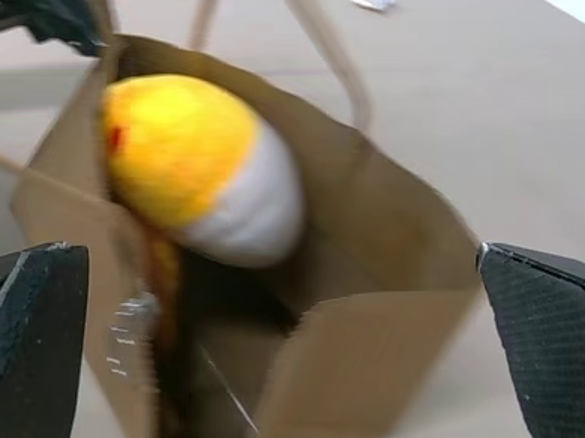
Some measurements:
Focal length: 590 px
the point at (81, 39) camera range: 0.267 meters
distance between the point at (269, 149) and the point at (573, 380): 0.183 meters
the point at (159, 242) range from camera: 0.253 meters
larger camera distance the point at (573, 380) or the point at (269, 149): the point at (269, 149)
